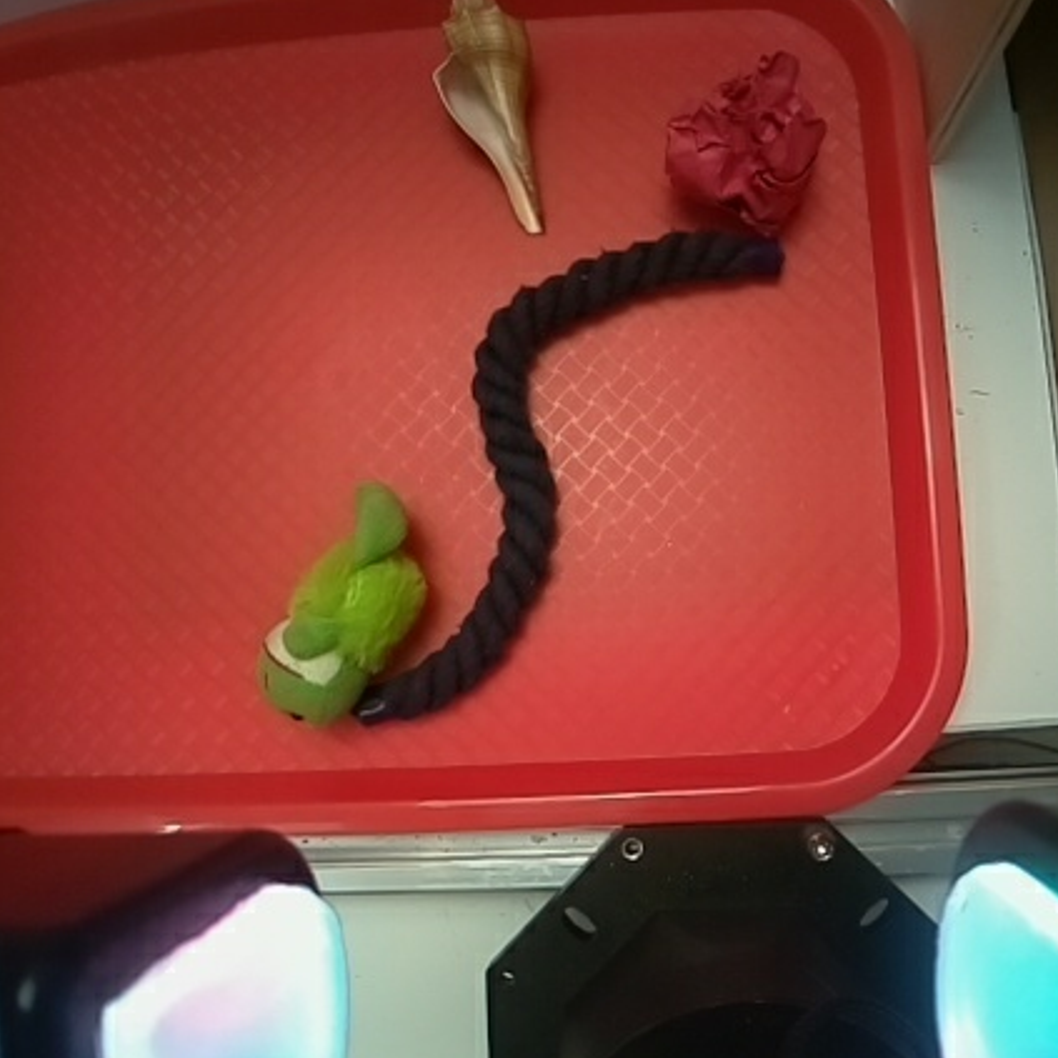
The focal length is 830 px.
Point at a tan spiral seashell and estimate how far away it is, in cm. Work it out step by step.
Location: (491, 86)
Endpoints: (446, 111), (526, 105)
Size in the image = sqrt((526 - 446)^2 + (111 - 105)^2) = 80 px
Real size ≈ 2.9 cm
Distance = focal length * real size / size in the image = 830 * 2.9 / 80 = 30.1 cm
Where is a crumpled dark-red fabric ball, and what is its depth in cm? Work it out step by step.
Location: (749, 143)
Endpoints: (683, 113), (816, 157)
Size in the image = sqrt((816 - 683)^2 + (157 - 113)^2) = 140 px
Real size ≈ 4.7 cm
Distance = focal length * real size / size in the image = 830 * 4.7 / 140 = 27.9 cm
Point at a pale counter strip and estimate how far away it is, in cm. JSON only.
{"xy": [1011, 473], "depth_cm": 29.2}
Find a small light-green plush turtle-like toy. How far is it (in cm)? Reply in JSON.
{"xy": [343, 614], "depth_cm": 25.5}
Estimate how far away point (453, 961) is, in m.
0.283
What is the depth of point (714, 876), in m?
0.268
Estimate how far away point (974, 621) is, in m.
0.289
